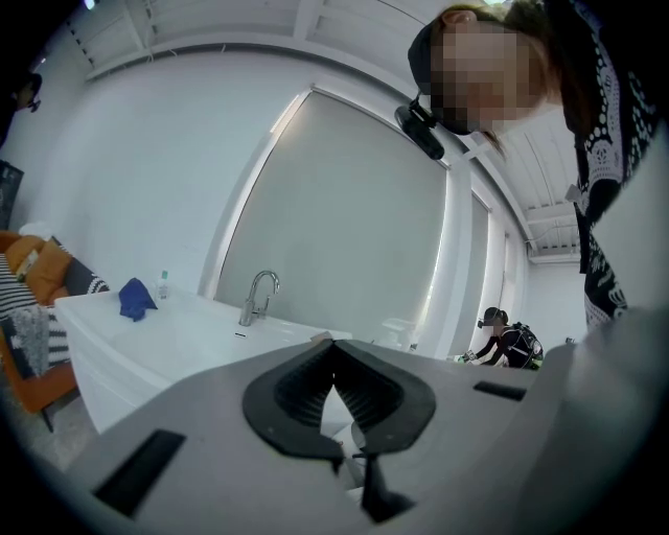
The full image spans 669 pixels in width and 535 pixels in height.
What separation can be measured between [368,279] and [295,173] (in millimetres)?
839

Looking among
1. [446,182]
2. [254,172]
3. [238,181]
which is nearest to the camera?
[238,181]

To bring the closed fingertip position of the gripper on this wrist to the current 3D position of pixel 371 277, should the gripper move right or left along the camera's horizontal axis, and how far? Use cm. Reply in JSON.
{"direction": "right", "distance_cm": 26.6}

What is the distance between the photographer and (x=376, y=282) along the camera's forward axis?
1065 mm

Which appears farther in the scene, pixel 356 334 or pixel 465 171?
pixel 465 171

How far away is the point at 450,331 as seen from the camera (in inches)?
43.08

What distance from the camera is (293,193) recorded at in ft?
2.951

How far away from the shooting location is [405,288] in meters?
1.148

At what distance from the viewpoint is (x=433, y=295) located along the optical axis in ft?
4.064

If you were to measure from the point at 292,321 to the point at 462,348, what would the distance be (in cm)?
195.9

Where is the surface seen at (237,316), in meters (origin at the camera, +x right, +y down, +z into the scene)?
(-0.408, 0.223, 0.613)

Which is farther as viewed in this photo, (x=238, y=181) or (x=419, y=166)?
(x=419, y=166)

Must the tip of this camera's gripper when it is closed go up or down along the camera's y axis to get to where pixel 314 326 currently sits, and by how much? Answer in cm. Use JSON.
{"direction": "down", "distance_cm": 32.4}

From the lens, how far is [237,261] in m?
0.804

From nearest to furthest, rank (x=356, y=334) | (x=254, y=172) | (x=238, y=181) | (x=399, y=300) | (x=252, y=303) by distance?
(x=252, y=303), (x=238, y=181), (x=254, y=172), (x=356, y=334), (x=399, y=300)

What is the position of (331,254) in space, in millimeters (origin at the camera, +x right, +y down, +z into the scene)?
(3, -66, 966)

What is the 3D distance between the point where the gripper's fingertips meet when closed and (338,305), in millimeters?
891

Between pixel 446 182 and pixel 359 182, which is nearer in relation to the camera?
pixel 359 182

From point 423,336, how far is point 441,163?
1773 millimetres

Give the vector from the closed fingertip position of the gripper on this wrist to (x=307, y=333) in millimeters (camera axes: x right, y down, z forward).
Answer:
(-117, 266, 582)

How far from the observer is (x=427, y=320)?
3.983 feet

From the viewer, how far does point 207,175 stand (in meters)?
0.604

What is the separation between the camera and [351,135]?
1.019 m

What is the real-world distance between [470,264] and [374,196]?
4.567 feet

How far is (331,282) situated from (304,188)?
0.612 meters

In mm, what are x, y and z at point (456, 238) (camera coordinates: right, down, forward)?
(1110, -235, 1179)

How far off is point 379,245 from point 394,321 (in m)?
0.754
